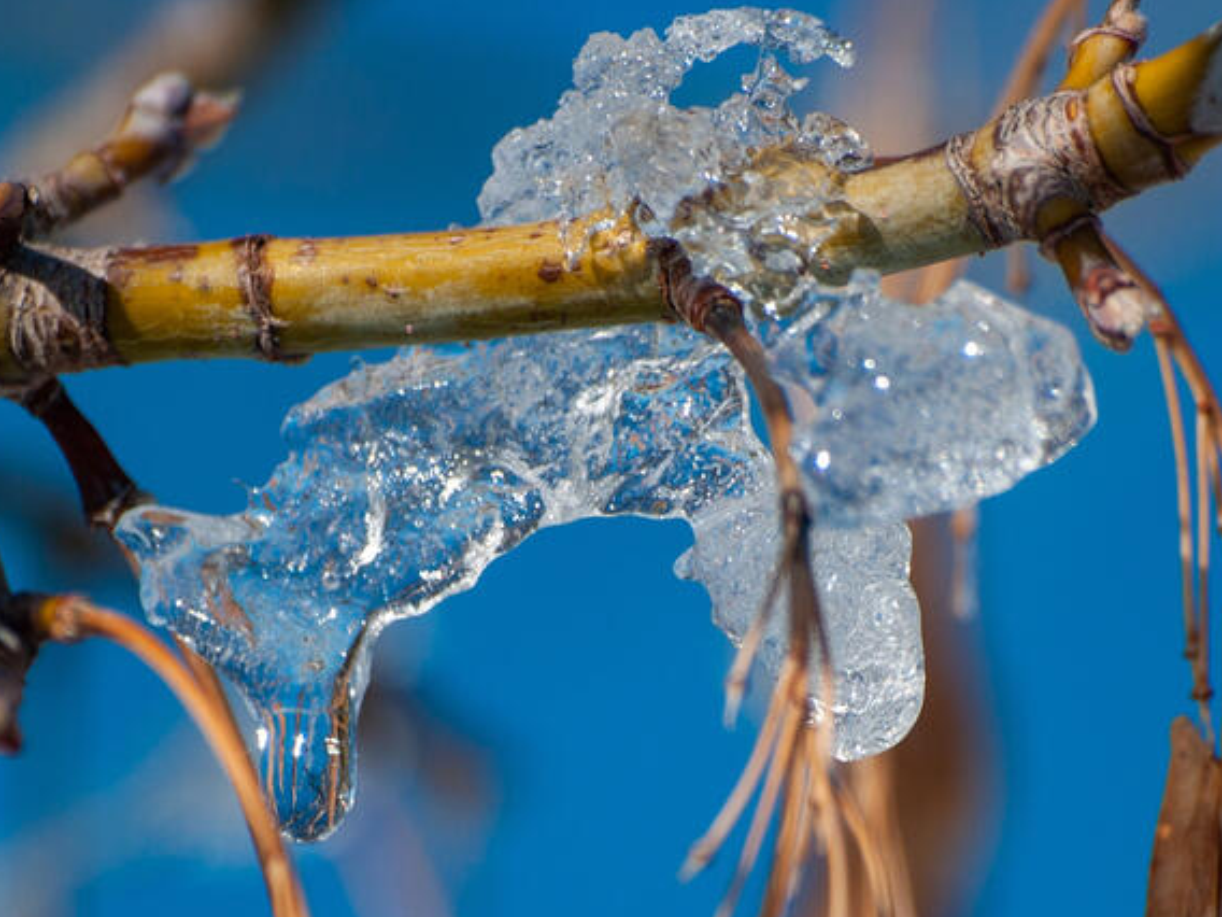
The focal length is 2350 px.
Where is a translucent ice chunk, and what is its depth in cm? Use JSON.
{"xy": [627, 422], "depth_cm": 14.5}
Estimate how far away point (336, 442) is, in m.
0.144
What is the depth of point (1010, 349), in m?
0.128
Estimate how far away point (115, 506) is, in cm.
13.4
